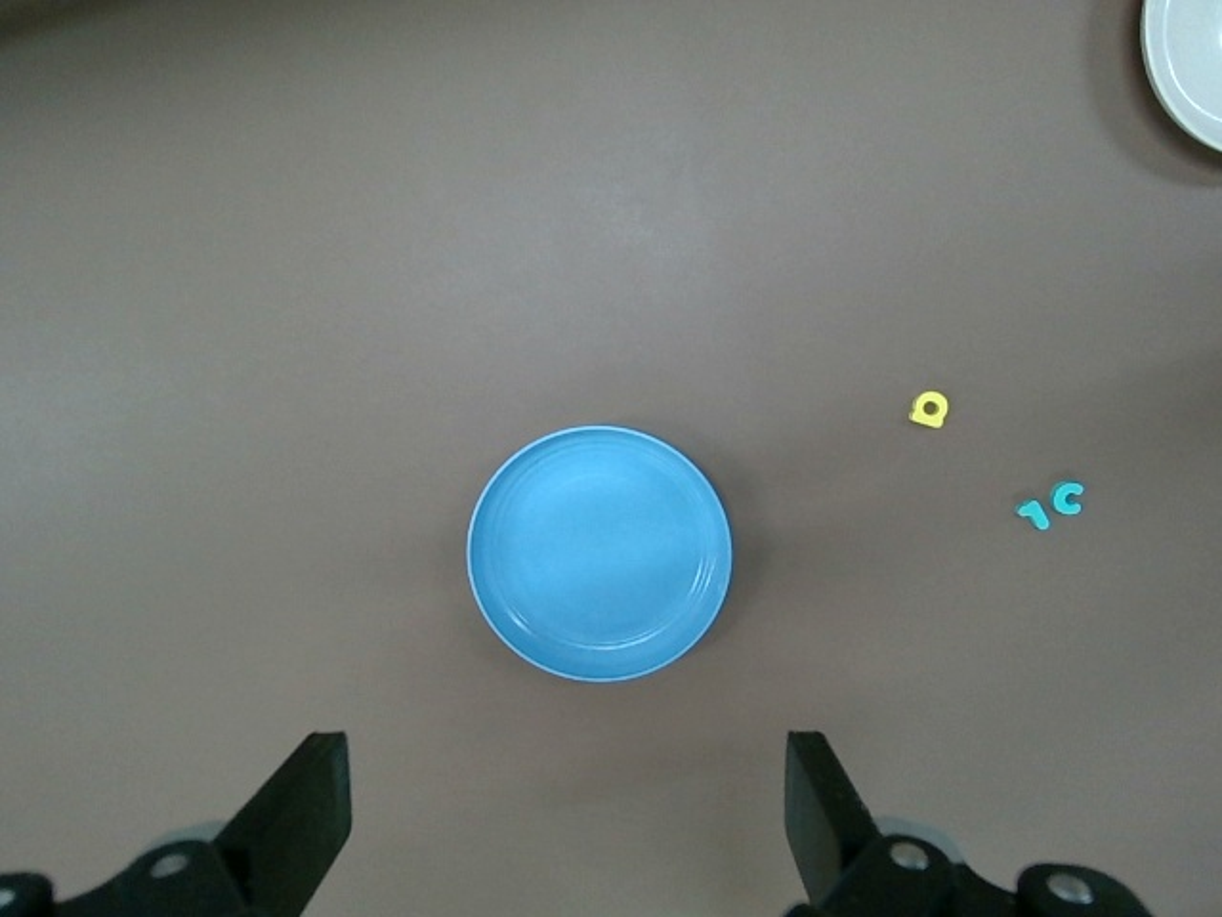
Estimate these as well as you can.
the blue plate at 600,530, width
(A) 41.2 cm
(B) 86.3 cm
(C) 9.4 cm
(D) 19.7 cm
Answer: (D) 19.7 cm
